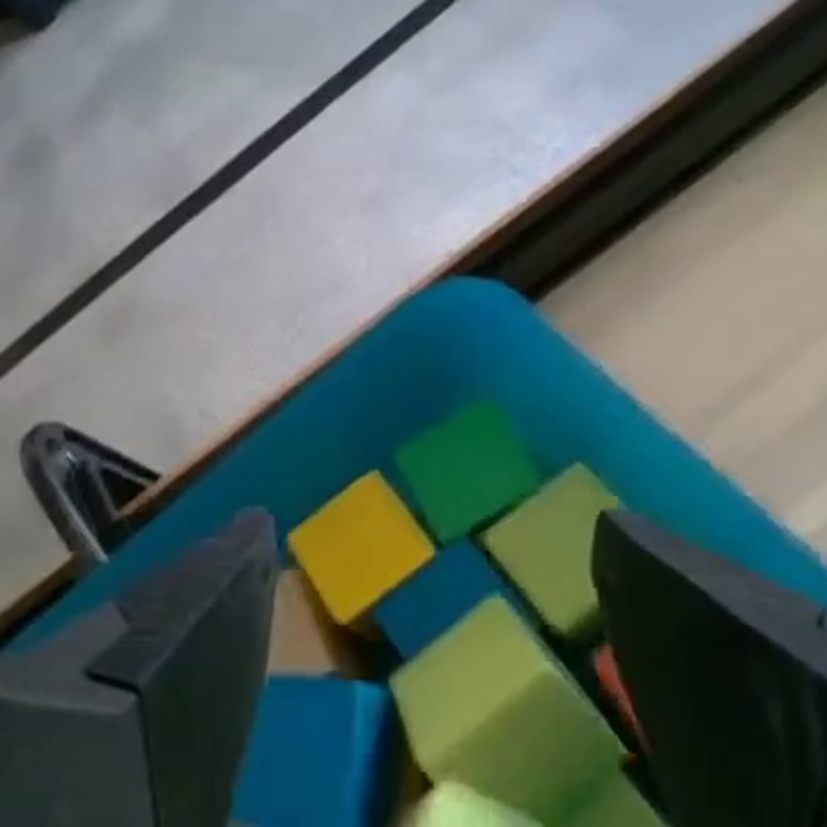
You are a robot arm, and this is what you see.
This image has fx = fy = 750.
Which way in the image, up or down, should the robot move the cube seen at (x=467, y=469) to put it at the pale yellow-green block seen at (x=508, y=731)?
Down.
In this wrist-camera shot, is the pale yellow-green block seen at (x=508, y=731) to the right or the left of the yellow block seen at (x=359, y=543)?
Right.
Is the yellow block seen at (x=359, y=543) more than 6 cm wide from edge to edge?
No.
